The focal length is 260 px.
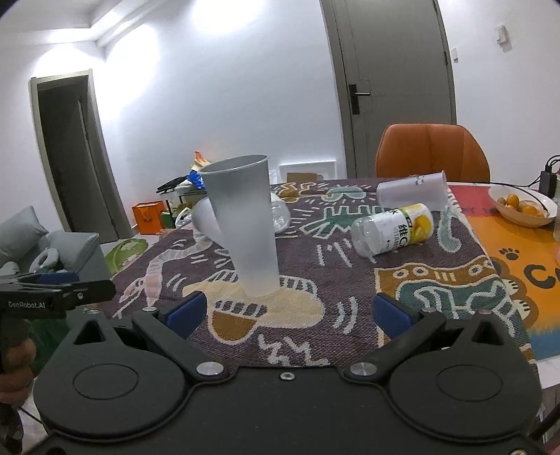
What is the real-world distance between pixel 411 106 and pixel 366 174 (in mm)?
627

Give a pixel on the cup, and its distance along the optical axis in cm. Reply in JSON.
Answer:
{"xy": [245, 228], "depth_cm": 29.8}

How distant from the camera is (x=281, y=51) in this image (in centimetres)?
160.6

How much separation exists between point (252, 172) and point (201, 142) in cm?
211.8

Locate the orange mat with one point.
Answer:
[525,259]

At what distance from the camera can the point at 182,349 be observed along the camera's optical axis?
0.205ft

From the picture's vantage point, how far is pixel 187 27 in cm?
162.6

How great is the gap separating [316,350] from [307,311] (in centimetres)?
6.2

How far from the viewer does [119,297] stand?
38.4cm

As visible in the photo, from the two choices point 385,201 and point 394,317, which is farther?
point 385,201

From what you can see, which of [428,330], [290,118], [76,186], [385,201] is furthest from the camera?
[76,186]

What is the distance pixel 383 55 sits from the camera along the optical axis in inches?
56.62

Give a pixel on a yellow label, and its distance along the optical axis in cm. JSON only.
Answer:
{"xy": [392, 228], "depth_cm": 36.4}

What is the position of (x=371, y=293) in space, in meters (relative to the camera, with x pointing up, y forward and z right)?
(-0.079, 0.311, 0.106)

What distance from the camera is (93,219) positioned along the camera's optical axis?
251.7cm

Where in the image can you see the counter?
(518,280)

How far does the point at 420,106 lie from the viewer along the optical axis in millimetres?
1534

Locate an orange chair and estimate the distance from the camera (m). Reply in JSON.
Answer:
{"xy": [431, 154], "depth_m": 0.879}

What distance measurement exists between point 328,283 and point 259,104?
185.3cm

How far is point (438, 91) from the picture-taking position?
1436 millimetres

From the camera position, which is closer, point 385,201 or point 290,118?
point 385,201

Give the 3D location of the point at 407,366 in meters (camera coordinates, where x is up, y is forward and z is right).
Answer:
(-0.034, 0.053, 0.030)
